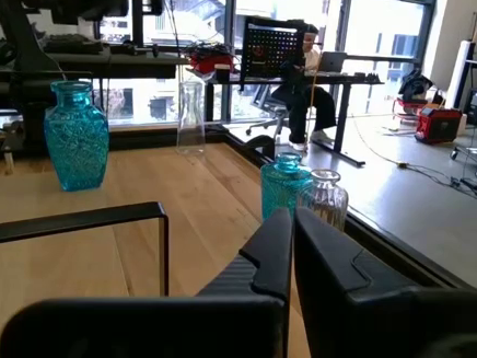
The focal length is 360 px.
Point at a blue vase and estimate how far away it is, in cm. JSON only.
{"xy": [74, 122], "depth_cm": 40.4}
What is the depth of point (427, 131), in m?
4.38
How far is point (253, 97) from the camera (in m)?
3.95
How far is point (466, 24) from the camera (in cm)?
517.0
